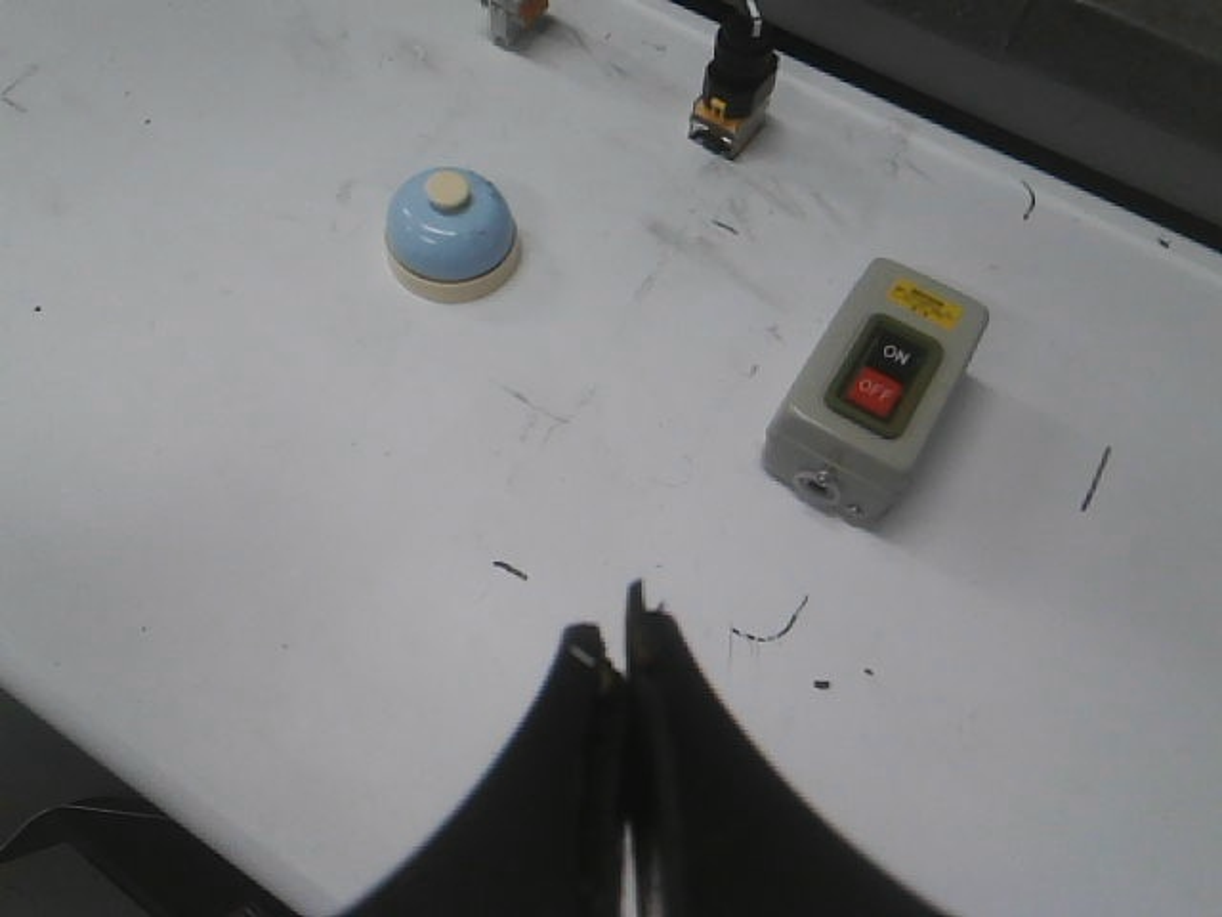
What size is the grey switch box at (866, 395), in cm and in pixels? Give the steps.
Physical size ≈ 10.6 cm
Edges: (813, 502), (927, 278)
Size in the image = √((927 − 813)² + (502 − 278)²) = 251 px
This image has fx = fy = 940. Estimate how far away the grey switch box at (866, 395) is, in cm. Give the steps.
Distance from the camera = focal length × physical size ÷ size in the image = 940 × 10.6 ÷ 251 = 39.7 cm
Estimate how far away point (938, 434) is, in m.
0.422
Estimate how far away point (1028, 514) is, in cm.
40.6
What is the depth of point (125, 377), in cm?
40.7
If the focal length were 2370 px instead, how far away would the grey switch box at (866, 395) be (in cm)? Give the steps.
Distance from the camera = focal length × physical size ÷ size in the image = 2370 × 10.6 ÷ 251 = 100.1 cm
